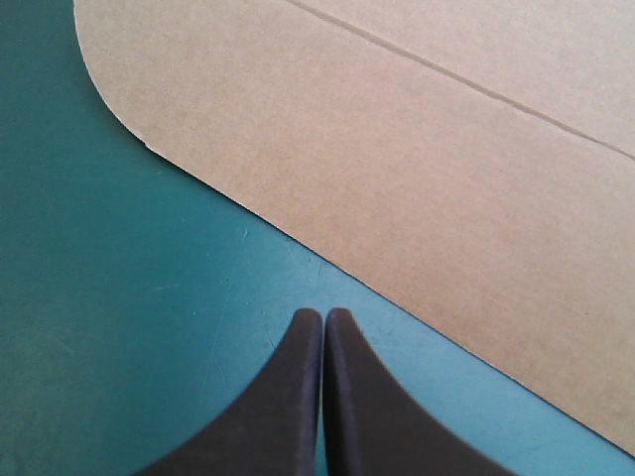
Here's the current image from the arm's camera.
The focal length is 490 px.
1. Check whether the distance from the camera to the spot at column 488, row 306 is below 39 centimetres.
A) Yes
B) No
A) Yes
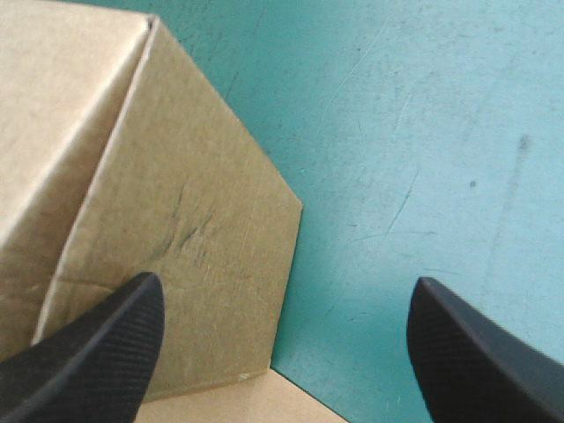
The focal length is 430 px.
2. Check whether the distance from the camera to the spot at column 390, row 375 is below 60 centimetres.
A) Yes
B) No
A) Yes
